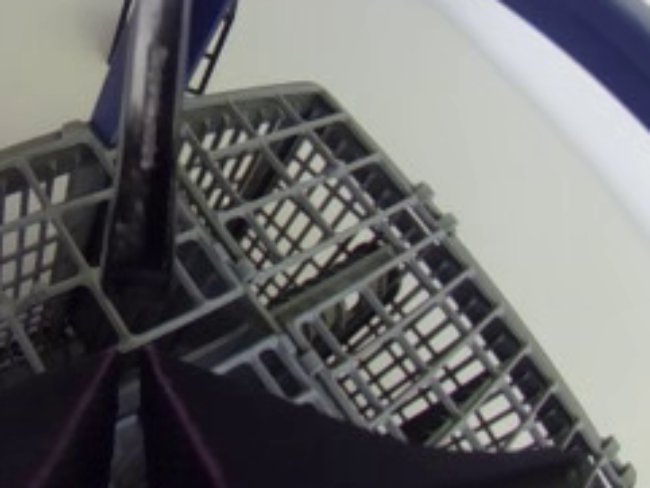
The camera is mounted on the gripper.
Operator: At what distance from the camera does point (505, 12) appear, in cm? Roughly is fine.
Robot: 57
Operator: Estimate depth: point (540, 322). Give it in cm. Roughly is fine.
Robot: 38
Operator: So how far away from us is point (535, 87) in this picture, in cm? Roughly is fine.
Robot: 58
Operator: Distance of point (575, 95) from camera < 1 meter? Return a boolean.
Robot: true
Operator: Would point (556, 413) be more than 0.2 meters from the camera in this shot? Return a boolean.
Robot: false
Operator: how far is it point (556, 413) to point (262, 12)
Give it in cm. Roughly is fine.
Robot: 37
